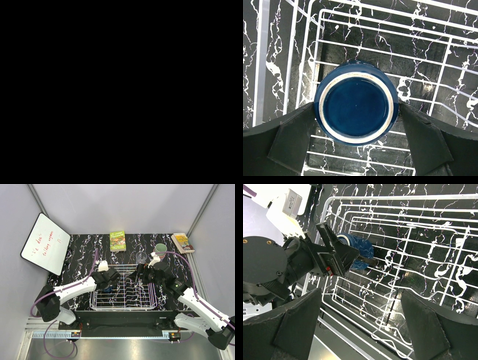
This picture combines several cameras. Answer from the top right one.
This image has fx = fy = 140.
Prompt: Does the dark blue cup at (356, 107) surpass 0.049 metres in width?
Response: Yes

